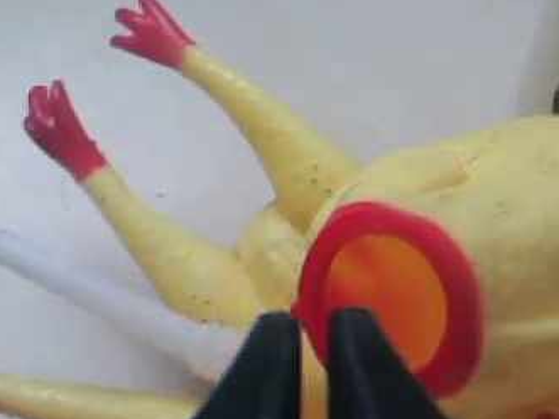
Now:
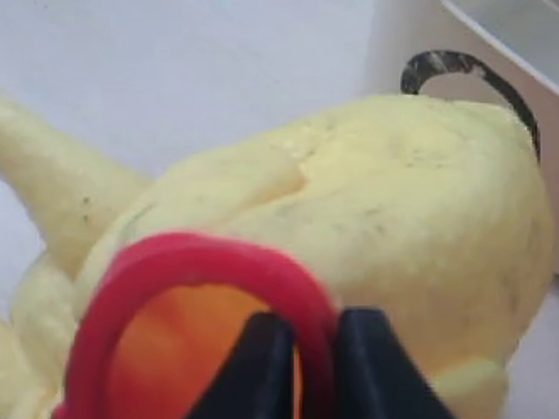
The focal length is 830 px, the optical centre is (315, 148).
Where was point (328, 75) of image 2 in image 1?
[488, 87]
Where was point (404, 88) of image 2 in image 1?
[555, 106]
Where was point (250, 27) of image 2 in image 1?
[423, 41]
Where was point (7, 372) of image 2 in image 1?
[235, 292]
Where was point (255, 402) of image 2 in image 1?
on the gripper
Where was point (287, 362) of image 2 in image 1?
on the gripper
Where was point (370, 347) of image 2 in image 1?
on the gripper
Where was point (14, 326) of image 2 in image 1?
[239, 260]
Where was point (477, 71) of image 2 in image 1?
out of view
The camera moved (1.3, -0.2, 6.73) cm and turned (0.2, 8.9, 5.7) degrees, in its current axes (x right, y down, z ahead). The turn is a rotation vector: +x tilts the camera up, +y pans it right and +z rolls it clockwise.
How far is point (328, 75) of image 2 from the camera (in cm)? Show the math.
Match in image 1: (488, 87)
Lens distortion: small
With the camera's turn undone = (488, 87) rotated by (-0.2, -8.9, -5.7) degrees = (350, 81)
Parallax in x = 350 - 328 = 22 px
Pixels from centre = 350 - 315 = 35 px
Depth = (focal length * move right - pixels from centre * move ahead) / parallax = (830 * 1.3 - 35 * 6.73) / 22 = (1079 - 235.55) / 22 = 843.45 / 22 = 38.3 cm
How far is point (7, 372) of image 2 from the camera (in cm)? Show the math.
Match in image 1: (235, 292)
Lens distortion: small
With the camera's turn undone = (235, 292) rotated by (-0.2, -8.9, -5.7) degrees = (117, 313)
Parallax in x = 117 - 7 = 110 px
Pixels from centre = 117 - 315 = -198 px
Depth = (focal length * move right - pixels from centre * move ahead) / parallax = (830 * 1.3 - (-198) * 6.73) / 110 = (1079 - (-1332.54)) / 110 = 2411.54 / 110 = 21.9 cm
